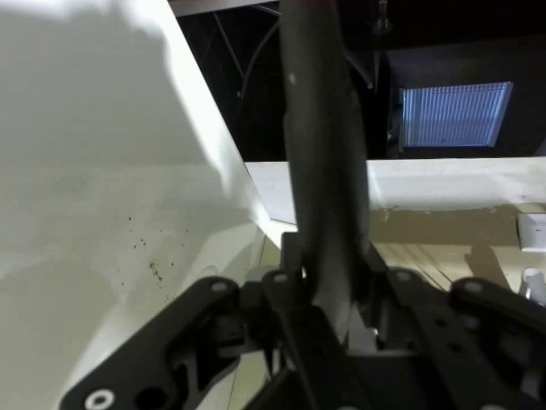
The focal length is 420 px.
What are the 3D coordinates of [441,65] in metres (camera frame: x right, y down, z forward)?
(1.272, -1.059, 3.254)

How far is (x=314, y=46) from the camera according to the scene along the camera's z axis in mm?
114

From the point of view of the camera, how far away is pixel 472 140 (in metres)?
4.138

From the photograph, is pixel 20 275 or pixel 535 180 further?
pixel 535 180

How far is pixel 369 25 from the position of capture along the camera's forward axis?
2.140 metres

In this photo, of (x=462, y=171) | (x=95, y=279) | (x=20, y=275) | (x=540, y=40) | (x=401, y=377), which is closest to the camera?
(x=401, y=377)

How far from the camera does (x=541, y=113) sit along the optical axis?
3495mm

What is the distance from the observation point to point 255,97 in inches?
86.01

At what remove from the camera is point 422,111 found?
12.950 feet

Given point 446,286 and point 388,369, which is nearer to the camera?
point 388,369

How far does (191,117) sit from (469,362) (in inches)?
9.53

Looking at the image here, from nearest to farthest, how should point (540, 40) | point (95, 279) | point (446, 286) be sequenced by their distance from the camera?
point (95, 279) < point (446, 286) < point (540, 40)

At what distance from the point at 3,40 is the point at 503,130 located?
435.3 centimetres

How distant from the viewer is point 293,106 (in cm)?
12.1

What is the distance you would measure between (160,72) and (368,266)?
0.586ft

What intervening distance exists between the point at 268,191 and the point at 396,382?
771 millimetres

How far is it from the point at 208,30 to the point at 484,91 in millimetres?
2710

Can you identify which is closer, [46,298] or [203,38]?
[46,298]

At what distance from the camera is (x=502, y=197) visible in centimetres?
74.2

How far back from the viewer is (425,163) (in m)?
0.794

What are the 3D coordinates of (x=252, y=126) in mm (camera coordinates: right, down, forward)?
(-112, -414, 2204)

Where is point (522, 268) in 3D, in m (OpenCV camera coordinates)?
(0.392, 0.100, 0.683)

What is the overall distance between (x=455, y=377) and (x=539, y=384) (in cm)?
4.5
